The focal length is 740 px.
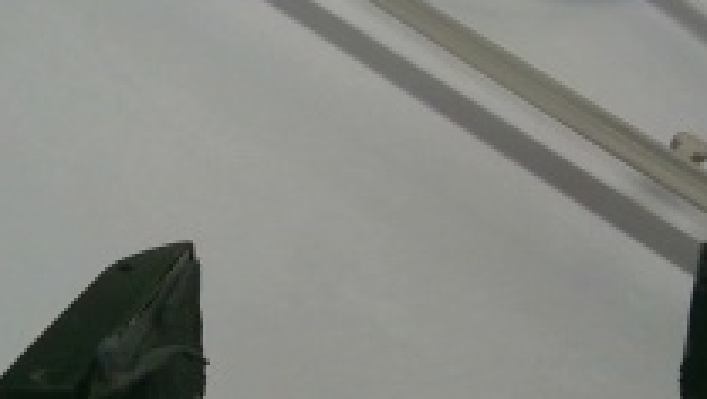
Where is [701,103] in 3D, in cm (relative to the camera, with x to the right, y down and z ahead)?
(10.8, -3.0, 22.6)

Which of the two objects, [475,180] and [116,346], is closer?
[116,346]

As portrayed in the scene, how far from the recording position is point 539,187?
21.0 centimetres

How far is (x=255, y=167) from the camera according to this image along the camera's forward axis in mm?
222

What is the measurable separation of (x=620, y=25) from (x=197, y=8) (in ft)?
0.481

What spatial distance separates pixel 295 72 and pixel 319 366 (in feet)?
0.343

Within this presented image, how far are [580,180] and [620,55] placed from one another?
0.055 m

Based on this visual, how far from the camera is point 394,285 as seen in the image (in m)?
0.195

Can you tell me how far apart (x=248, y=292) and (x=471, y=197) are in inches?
2.68

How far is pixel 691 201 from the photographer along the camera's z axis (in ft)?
0.650

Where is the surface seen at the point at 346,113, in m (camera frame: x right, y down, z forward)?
(-0.002, -0.027, 0.233)

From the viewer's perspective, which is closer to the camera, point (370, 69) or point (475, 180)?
point (475, 180)

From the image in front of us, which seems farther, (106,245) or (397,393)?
(106,245)

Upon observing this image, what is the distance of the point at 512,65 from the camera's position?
24.0cm

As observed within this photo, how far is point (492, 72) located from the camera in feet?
0.783

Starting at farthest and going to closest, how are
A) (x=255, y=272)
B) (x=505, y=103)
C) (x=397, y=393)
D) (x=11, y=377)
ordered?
(x=505, y=103) > (x=255, y=272) > (x=397, y=393) > (x=11, y=377)

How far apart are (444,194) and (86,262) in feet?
0.336

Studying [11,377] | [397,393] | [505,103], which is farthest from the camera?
[505,103]

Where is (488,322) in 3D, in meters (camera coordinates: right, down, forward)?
(0.035, 0.032, 0.186)

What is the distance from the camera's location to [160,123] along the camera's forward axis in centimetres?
23.6

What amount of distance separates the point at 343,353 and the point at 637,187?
9.7 cm

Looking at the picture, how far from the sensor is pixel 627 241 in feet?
0.648

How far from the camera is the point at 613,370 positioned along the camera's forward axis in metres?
0.176
